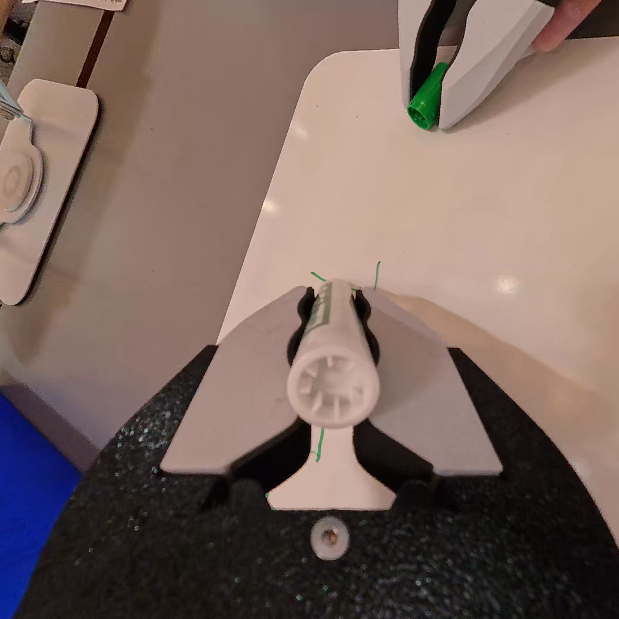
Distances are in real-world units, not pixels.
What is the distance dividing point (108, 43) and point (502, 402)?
45.8 centimetres

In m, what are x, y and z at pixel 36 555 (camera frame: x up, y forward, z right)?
(-0.132, 0.180, -0.144)

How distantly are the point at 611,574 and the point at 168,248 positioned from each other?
10.80 inches

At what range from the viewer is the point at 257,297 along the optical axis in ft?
0.684

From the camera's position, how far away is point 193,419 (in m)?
0.074

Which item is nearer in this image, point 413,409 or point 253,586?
point 253,586

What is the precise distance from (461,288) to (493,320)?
0.021 metres

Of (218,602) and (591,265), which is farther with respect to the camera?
(591,265)

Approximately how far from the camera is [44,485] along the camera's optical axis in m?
0.234

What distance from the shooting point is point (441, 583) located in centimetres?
4.2

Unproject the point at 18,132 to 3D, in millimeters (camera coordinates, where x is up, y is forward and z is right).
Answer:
(192, 383, -314)

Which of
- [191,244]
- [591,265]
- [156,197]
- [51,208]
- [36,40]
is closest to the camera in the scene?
[591,265]

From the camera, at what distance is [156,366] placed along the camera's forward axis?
242 millimetres

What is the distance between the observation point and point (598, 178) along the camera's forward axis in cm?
13.1

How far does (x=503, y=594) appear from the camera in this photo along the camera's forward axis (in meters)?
0.040

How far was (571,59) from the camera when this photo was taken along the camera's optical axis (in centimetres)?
14.4

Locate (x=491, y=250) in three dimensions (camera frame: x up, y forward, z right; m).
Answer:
(0.028, 0.147, 0.088)

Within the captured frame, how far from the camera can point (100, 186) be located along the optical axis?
0.311 m

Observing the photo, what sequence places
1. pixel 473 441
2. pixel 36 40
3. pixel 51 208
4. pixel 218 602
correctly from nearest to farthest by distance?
1. pixel 218 602
2. pixel 473 441
3. pixel 51 208
4. pixel 36 40

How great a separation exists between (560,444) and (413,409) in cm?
10.0

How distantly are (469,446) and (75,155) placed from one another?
1.332 ft

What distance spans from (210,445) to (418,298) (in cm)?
12.5
